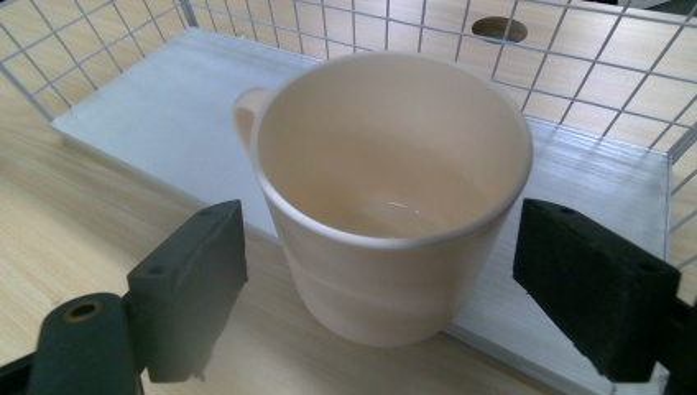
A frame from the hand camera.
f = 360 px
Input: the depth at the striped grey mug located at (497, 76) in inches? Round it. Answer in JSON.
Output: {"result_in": null}
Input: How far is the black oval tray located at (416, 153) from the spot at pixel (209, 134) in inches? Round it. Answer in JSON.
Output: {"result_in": null}
Input: How far away from the viewer does the mug located at (395, 204) sit in inches? Round it. Answer in JSON.
Output: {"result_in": 7}
